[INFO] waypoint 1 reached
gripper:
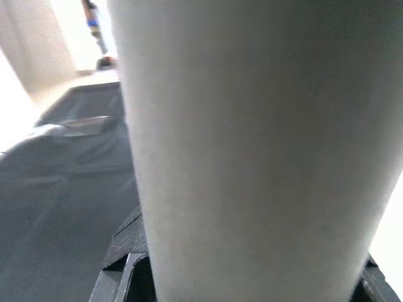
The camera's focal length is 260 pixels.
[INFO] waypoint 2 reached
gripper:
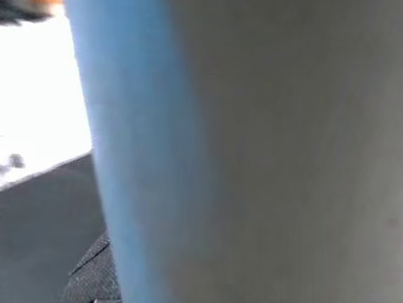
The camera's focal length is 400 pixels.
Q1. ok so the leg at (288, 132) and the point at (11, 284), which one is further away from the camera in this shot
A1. The point at (11, 284)

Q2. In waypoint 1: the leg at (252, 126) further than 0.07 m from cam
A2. No

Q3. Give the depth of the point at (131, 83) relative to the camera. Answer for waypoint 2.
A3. Roughly 0.044 m

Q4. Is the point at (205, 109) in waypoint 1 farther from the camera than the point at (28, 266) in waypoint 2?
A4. No

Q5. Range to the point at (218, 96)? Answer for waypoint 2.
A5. Roughly 0.041 m

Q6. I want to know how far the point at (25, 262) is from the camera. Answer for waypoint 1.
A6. Roughly 0.220 m

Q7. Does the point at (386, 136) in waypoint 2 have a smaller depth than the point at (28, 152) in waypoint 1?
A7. Yes

